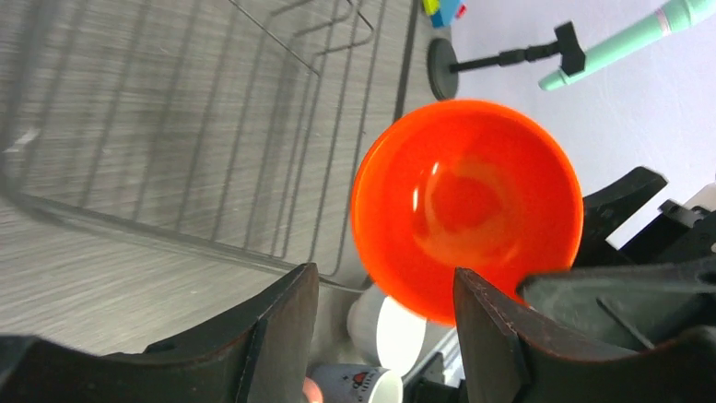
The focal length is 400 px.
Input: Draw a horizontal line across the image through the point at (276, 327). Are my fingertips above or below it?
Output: above
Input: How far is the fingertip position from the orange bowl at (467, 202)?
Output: approx. 0.085 metres
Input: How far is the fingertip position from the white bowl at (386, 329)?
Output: approx. 0.320 metres
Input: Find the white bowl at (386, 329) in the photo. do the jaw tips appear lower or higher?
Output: higher
